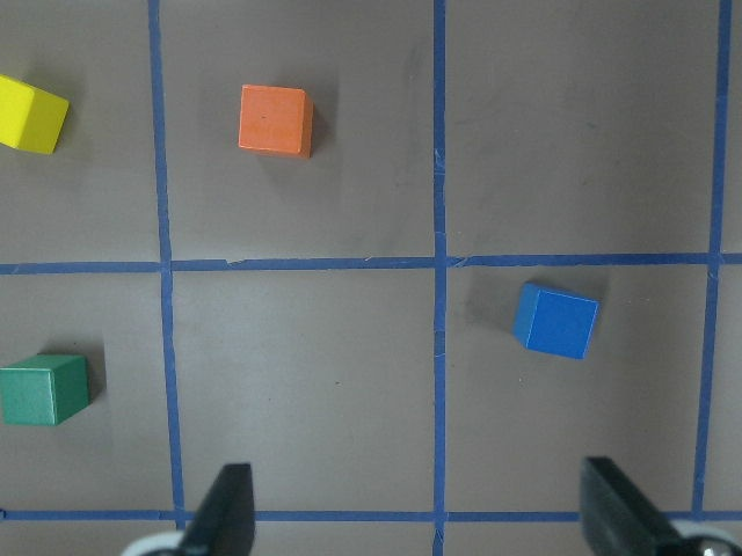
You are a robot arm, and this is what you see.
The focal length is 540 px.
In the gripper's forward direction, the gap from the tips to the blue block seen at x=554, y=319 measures 26.7 centimetres.
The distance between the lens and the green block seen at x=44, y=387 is 44.8 centimetres.
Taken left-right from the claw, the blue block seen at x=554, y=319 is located 13.0 centimetres to the right.
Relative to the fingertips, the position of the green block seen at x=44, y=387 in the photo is higher.
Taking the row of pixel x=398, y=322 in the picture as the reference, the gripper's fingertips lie below it.
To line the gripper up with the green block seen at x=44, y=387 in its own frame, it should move 28.7 centimetres to the left and 6.5 centimetres down.
